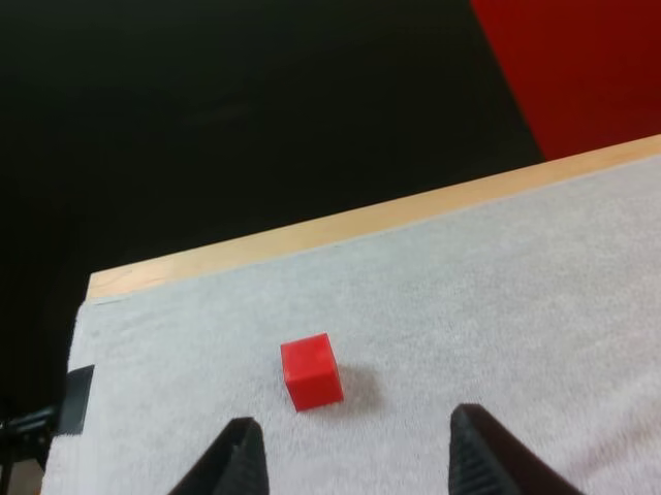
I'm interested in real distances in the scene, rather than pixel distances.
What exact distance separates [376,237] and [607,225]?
0.213m

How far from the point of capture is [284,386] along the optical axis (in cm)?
50.3

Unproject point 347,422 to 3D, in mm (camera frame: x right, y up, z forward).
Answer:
(3, -122, 469)

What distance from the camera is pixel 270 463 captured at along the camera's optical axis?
0.455 meters

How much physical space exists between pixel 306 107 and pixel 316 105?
1.5 centimetres

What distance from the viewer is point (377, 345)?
518 millimetres

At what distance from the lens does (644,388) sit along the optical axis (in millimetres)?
450

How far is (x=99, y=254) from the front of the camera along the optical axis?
0.866 metres

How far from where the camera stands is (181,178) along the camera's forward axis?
85.9 centimetres

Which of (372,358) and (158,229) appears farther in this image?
(158,229)

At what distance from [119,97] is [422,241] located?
0.492 metres

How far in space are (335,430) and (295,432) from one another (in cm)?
3.0

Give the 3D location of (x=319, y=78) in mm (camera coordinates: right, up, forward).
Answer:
(-32, 243, 851)

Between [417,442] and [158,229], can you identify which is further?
[158,229]

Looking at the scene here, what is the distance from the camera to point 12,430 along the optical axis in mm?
523

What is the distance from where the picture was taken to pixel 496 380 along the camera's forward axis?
47.5cm

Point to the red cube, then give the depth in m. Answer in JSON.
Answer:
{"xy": [310, 371], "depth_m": 0.460}

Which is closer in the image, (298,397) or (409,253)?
(298,397)
